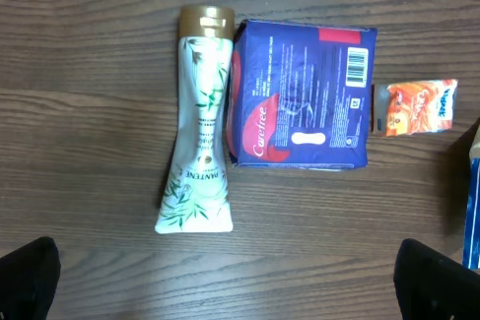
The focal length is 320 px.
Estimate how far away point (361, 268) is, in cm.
36.1
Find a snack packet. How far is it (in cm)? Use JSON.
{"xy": [413, 107], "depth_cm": 30.8}
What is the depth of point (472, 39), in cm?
33.2
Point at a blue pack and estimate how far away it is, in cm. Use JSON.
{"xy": [299, 101], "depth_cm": 26.8}
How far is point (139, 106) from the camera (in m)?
0.312
